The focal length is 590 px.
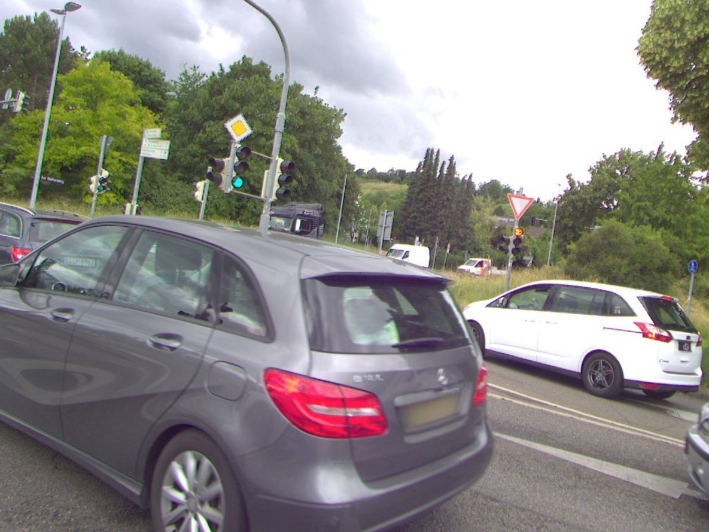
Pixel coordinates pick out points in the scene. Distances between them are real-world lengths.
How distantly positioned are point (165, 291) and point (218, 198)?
176ft

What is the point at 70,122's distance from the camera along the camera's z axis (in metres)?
47.9

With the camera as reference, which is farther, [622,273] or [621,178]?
[621,178]

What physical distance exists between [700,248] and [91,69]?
46.7 m

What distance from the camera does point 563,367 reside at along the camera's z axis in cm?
897

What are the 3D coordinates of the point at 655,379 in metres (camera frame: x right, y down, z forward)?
(4.18, 1.53, 7.84)

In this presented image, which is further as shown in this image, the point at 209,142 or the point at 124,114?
the point at 209,142

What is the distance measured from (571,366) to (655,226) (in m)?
27.2

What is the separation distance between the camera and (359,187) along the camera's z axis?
240 ft

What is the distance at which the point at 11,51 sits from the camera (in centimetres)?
5029

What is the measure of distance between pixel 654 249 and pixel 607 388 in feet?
64.7

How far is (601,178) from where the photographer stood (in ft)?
136

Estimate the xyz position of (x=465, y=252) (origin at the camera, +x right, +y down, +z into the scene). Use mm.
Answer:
(14920, -1688, 78264)

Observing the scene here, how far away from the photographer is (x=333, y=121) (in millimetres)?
63783

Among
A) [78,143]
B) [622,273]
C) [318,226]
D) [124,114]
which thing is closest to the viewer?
[622,273]

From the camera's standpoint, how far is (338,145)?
6578 cm

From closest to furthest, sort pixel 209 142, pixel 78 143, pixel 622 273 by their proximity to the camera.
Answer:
pixel 622 273
pixel 78 143
pixel 209 142

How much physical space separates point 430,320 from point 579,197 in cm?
4350

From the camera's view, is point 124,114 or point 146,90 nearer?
point 124,114

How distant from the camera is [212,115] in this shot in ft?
193

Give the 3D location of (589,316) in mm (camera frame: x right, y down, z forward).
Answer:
(3601, 741, 8734)

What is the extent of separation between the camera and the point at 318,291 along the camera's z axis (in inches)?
102

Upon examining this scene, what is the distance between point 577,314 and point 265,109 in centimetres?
5252
